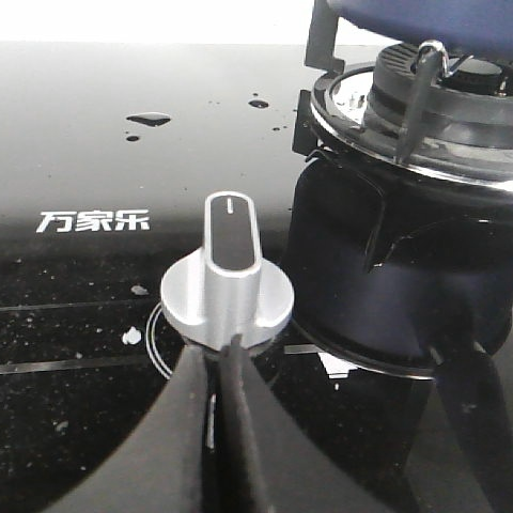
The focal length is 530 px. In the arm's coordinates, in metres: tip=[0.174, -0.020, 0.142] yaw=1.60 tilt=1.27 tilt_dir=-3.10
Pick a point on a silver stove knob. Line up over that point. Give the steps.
Silver stove knob: pixel (227, 282)
Where the gripper would land: (211, 473)
Offset right in the image ≈ 0.003 m
Offset up in the image ≈ 0.031 m
Image right, in the arm's axes = (cos(yaw), sin(yaw)) = (cos(1.60), sin(1.60)) = (-0.029, 1.000)
Image up, in the arm's axes = (-sin(yaw), cos(yaw)) = (-1.000, -0.029)
Move = offset right × image right + offset up × image up = 0.003 × (-0.029, 1.000) + 0.031 × (-1.000, -0.029) = (-0.031, 0.002) m
Target = tip + move = (0.174, -0.020) + (-0.031, 0.002) = (0.143, -0.018) m
Distance to move = √((-0.031)² + 0.002²) = 0.031 m
Lined up to begin with (within 0.02 m)? 0.031 ≥ 0.02, so no
